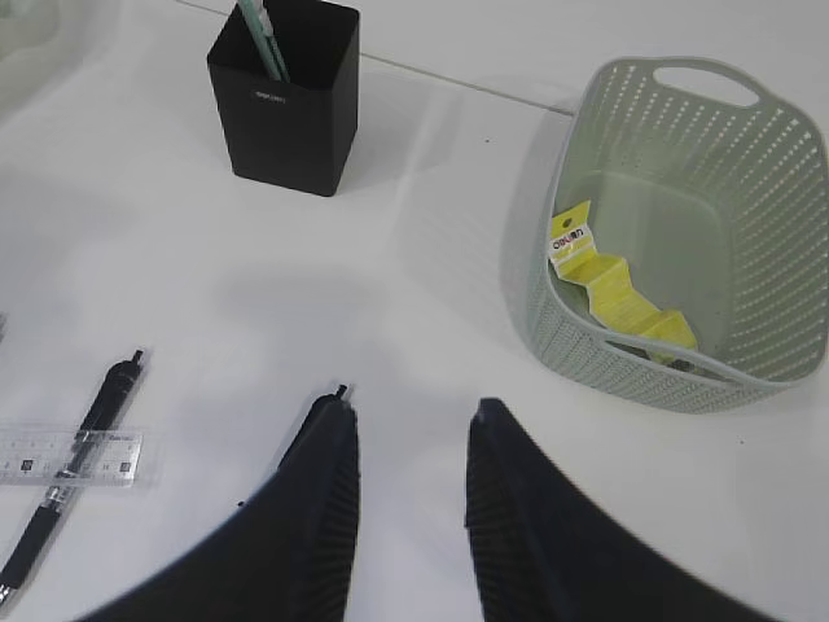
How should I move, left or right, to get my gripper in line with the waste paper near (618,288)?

For the waste paper near (618,288), it's right.

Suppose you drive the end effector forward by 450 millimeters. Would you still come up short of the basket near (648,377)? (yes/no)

no

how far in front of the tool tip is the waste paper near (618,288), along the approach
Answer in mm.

279 millimeters forward.

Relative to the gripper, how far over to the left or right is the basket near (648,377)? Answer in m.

0.130 meters right, approximately.

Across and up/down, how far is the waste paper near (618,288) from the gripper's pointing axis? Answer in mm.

Move the gripper 142 millimeters right and 102 millimeters down.

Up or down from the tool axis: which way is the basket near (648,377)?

To aim directly at the basket near (648,377), the end effector must shift, in its own frame, down.

